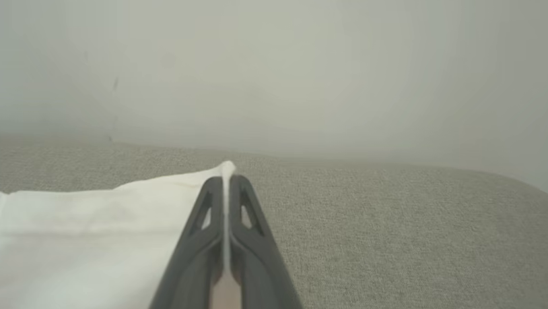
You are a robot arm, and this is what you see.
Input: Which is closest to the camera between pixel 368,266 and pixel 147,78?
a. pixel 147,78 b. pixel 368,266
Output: b
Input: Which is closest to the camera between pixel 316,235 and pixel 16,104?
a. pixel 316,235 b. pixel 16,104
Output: a
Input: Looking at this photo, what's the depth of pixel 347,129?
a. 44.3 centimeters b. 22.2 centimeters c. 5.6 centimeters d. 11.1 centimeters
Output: a
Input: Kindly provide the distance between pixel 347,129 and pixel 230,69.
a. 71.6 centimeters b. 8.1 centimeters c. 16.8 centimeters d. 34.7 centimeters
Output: c
